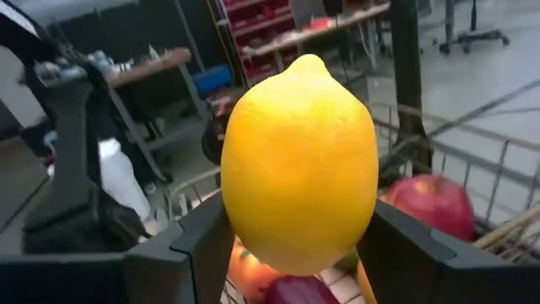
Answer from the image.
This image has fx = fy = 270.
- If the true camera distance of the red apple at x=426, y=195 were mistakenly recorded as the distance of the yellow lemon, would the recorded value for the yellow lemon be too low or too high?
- too high
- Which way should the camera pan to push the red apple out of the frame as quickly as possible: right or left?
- left
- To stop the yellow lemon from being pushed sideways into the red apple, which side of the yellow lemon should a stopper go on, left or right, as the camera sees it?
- right
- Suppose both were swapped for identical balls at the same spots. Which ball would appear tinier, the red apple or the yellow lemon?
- the red apple
